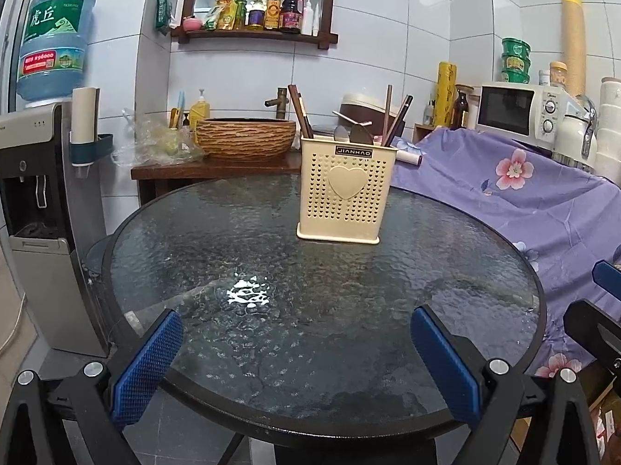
toward the purple floral cloth @ (518, 199), the camera-relative depth direction for the beige perforated utensil holder @ (345, 178): farther
Left/right direction to push the purple floral cloth @ (518, 199) to the beige perforated utensil holder @ (345, 178): left.
Vertical direction in the photo, the purple floral cloth @ (518, 199) to the microwave @ (525, 113): up.
The photo shows the beige perforated utensil holder @ (345, 178), relative to the woven-look basin @ (222, 138), on the right.
Horizontal move in the image needed to bring the microwave @ (525, 113) to the beige perforated utensil holder @ (345, 178): left.
toward the microwave @ (525, 113), the camera-relative depth direction for the beige perforated utensil holder @ (345, 178): farther
